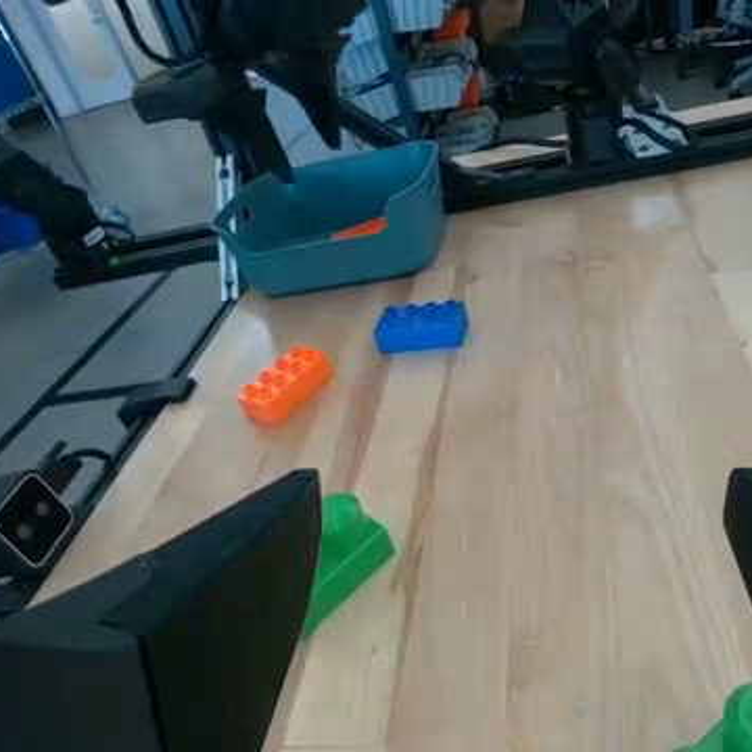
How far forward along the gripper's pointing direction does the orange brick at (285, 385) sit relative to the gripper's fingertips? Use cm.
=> 32.7
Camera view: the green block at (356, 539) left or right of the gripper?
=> left
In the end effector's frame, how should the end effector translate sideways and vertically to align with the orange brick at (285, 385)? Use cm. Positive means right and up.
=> [-12.8, -10.6]
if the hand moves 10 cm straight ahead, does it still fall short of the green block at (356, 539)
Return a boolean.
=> True
